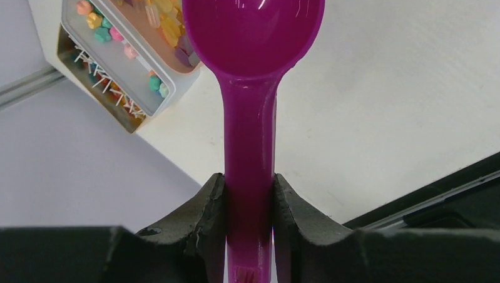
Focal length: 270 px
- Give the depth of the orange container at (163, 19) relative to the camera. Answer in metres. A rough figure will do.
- Around 0.35 m.
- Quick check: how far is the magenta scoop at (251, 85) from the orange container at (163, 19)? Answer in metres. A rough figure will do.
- Around 0.29 m.
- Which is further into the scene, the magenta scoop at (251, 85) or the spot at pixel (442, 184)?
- The spot at pixel (442, 184).
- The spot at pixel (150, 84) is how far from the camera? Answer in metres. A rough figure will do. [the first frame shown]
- Around 0.43 m.
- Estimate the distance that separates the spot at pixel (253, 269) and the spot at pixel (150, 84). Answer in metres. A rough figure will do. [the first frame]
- Around 0.37 m.
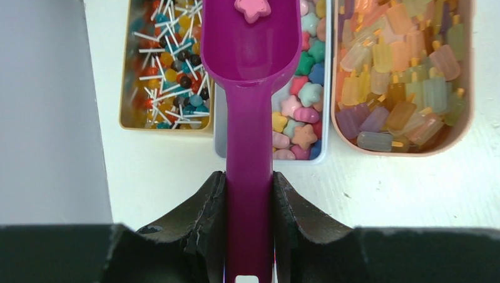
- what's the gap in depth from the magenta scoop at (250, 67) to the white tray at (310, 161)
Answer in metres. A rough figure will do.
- Around 0.07 m.
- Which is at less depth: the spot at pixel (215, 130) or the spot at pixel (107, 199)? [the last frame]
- The spot at pixel (215, 130).
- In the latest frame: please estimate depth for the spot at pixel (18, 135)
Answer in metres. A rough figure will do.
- Around 0.33 m.
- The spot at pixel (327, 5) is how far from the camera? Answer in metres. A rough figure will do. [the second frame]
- Around 0.22 m.
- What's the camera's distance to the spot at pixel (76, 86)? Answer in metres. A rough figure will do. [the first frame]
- Around 0.66 m.
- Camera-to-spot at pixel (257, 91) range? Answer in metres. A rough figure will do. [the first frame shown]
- Around 0.12 m.
